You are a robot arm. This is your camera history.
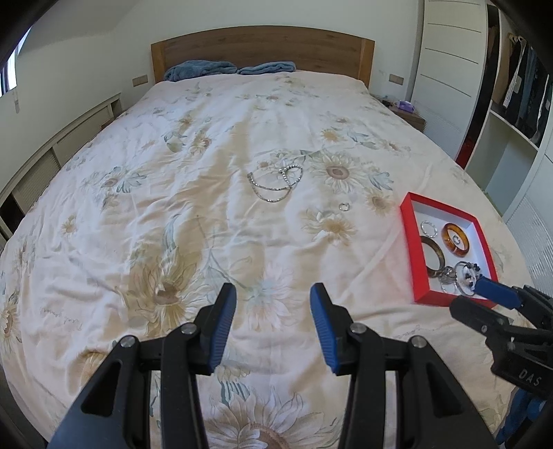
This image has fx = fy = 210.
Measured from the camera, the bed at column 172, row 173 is 40.8 cm away.
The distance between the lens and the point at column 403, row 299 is 24.4 cm.
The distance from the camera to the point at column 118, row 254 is 25.7 cm.
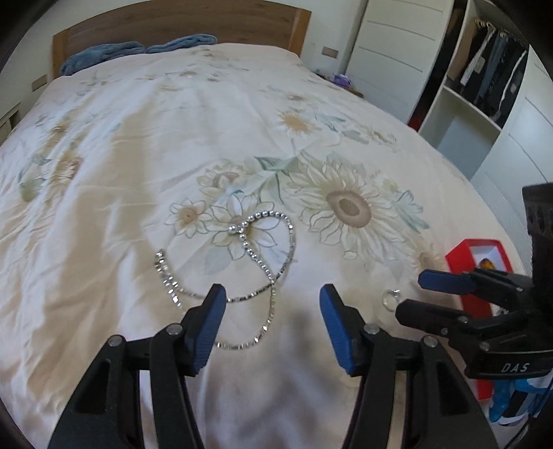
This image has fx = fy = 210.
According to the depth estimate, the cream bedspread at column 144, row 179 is 18.2 cm from the camera.
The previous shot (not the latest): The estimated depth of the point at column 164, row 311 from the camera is 22.7 cm.
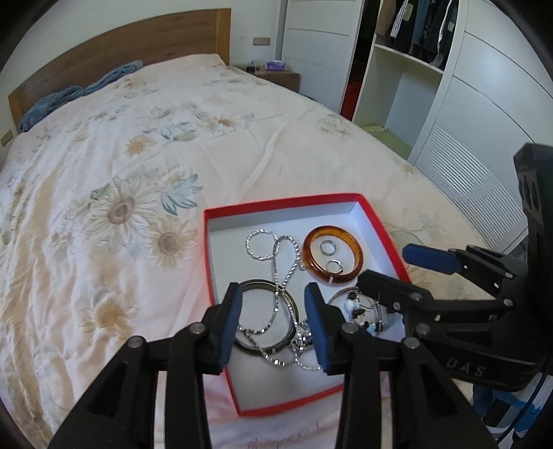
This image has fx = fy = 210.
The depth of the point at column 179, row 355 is 6.1 cm.
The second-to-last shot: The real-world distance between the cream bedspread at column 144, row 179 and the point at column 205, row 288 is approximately 13.2 cm.
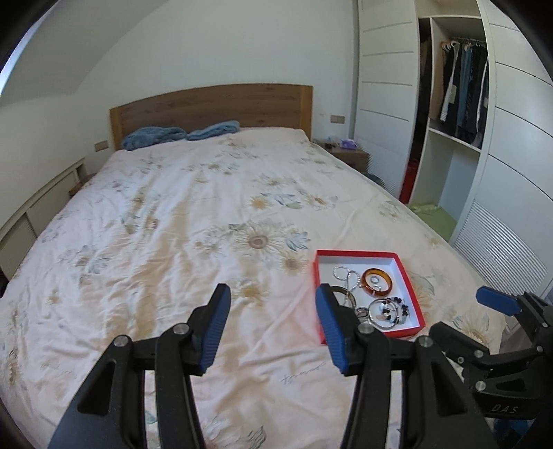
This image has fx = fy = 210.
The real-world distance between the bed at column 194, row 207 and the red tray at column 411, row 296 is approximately 66.8 cm.
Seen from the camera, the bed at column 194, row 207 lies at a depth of 66.9 cm.
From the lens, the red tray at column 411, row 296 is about 36.2 cm away.
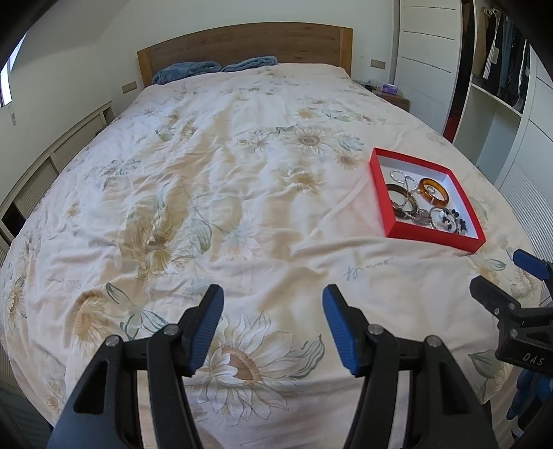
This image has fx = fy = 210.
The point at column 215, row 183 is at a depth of 37.1 cm.
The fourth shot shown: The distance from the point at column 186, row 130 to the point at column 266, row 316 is 173.6 cm.
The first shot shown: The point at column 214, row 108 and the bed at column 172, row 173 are 49.1 cm apart.
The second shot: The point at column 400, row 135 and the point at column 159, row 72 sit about 78.0 cm from each other.
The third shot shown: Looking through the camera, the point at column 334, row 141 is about 38.2 cm away.
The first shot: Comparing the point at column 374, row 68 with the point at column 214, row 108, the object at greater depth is the point at column 374, row 68.
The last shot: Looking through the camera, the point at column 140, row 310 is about 20.9 cm away.
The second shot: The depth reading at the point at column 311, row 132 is 30.9 cm.
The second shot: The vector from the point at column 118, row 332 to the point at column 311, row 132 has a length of 34.9 cm.
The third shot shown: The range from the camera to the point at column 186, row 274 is 21.4 cm.
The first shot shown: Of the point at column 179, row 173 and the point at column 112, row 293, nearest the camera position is the point at column 112, row 293.
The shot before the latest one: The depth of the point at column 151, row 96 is 131.3 cm.
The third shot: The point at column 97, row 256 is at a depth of 20.6 cm.
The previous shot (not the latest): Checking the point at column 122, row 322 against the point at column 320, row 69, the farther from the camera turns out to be the point at column 320, row 69.
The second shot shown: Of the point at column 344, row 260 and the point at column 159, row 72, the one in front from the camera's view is the point at column 344, row 260.
